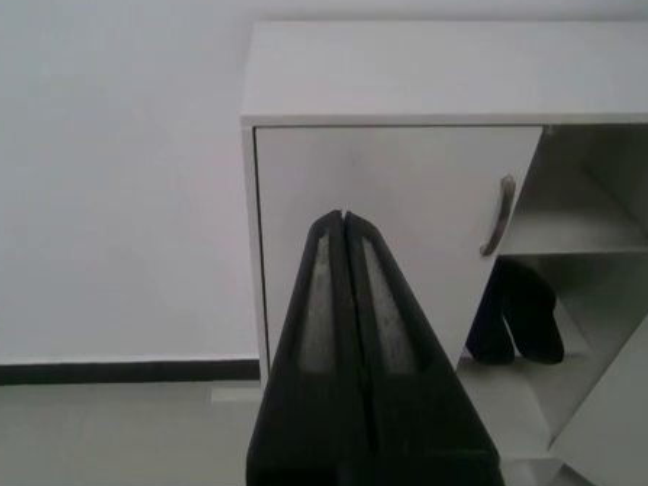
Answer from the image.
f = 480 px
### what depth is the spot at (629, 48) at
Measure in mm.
553 millimetres

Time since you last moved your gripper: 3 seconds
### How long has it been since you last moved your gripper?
It has been 3 seconds since I last moved my gripper.

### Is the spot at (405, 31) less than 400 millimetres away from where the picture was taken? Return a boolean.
false

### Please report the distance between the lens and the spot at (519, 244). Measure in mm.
604 millimetres

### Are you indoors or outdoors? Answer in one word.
Indoors

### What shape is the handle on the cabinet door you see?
A curved, elongated bar

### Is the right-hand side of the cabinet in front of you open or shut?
The right-hand side of the cabinet is open.

